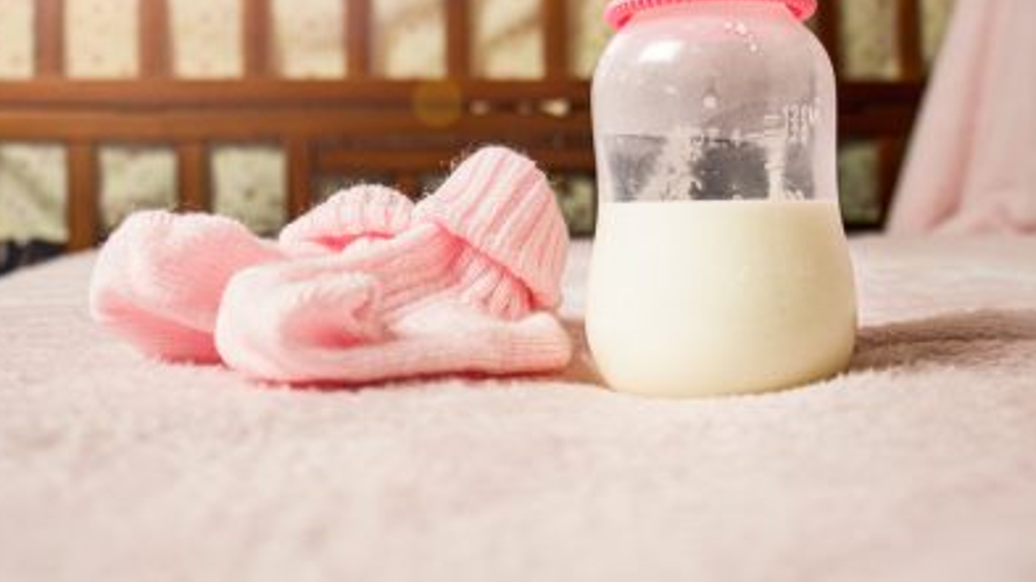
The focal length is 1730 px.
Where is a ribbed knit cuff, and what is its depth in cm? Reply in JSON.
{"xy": [504, 217], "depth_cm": 45.8}
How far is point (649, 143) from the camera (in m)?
0.456
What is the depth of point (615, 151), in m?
0.465
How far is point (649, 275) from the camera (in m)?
0.408
